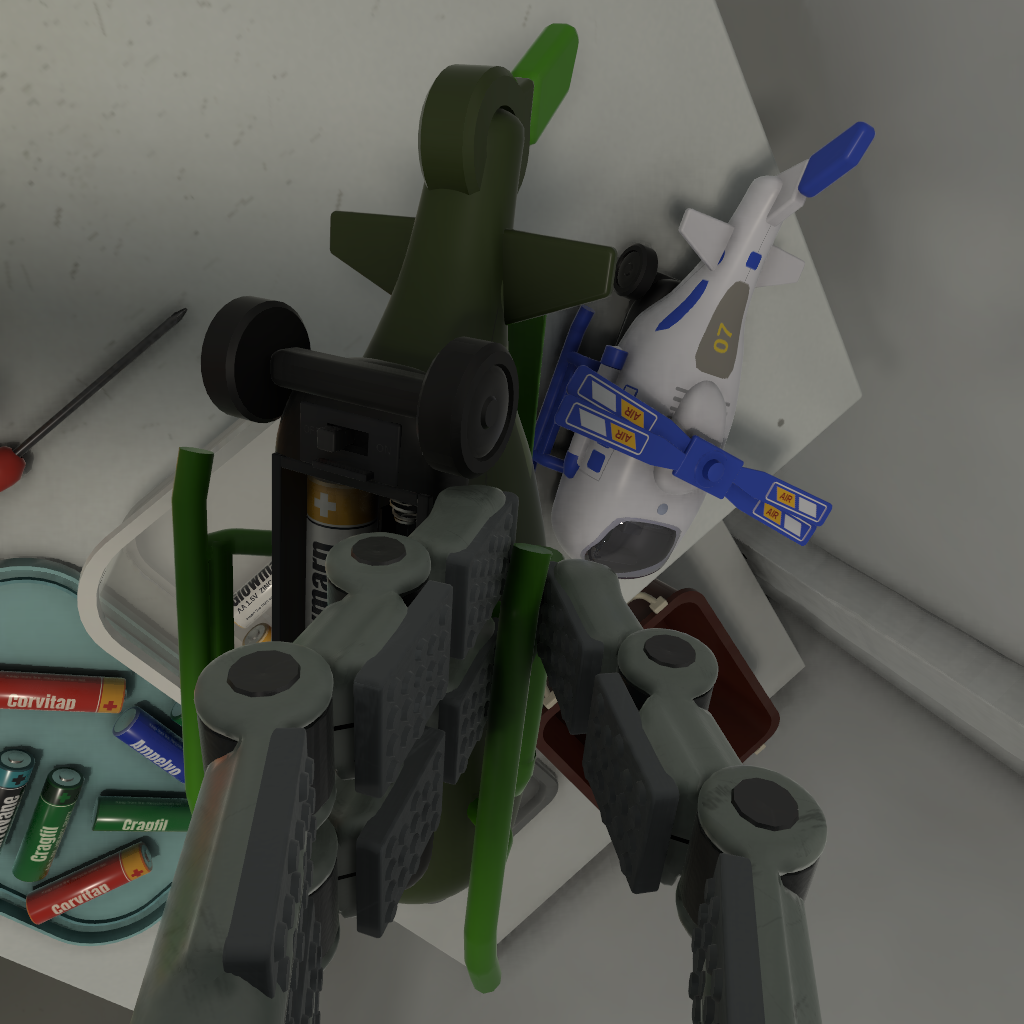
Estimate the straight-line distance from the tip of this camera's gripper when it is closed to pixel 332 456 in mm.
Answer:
46

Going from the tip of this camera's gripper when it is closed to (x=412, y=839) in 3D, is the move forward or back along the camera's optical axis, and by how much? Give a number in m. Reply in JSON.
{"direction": "back", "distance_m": 0.027}

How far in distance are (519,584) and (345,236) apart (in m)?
0.091

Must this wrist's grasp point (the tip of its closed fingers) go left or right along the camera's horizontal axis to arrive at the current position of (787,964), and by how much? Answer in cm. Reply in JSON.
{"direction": "right", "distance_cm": 2.5}

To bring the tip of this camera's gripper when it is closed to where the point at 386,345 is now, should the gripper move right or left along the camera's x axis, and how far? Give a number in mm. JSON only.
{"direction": "left", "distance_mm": 26}

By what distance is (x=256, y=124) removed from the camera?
0.932 feet

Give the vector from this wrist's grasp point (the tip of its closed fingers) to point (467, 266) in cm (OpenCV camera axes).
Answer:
(-1.0, -6.7, 1.3)

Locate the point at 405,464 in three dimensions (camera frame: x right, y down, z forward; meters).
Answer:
(-0.019, -0.008, 0.144)

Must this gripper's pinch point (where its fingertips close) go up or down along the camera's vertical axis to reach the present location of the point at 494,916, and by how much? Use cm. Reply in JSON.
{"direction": "down", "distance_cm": 6.1}

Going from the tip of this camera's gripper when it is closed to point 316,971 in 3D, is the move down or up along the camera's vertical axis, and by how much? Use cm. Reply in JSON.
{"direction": "down", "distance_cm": 3.4}

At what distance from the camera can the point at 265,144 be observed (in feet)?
0.944

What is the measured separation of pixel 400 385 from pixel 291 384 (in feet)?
0.077

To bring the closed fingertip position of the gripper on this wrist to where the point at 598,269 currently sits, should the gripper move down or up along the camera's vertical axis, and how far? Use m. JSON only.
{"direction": "up", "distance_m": 0.065}

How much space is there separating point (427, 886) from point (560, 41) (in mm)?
188

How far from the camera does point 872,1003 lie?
77.0 cm

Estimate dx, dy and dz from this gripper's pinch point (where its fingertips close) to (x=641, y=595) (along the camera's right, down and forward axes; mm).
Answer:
(112, 54, 575)

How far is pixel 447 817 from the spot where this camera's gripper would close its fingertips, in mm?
56

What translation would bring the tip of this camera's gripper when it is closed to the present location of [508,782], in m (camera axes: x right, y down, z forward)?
(-0.002, 0.030, 0.005)

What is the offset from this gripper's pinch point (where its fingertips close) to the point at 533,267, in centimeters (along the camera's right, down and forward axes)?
(0.2, -6.7, 1.6)

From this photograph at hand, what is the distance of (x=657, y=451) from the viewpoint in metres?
0.312
